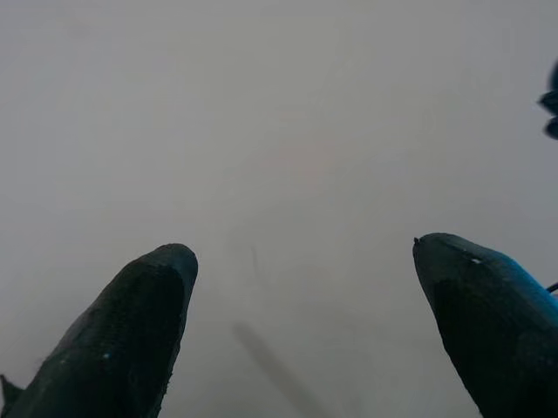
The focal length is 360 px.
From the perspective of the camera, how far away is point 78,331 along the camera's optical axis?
0.218ft

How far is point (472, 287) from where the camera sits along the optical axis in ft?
0.239

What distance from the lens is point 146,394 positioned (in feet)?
0.221

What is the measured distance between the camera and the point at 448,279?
0.274 feet

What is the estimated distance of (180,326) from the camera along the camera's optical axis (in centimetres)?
8.8

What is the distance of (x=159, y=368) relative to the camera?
0.240ft

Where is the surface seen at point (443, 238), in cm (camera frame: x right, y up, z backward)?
(4.6, -0.9, -10.6)

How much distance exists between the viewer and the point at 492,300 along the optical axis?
2.66 inches

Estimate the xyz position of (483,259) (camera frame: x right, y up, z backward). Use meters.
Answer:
(0.041, -0.010, -0.074)

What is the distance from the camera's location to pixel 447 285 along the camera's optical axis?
0.083m

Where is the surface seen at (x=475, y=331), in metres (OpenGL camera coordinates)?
(0.038, -0.025, -0.073)

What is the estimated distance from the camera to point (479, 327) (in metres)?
0.072

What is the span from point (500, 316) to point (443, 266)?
2.4 cm
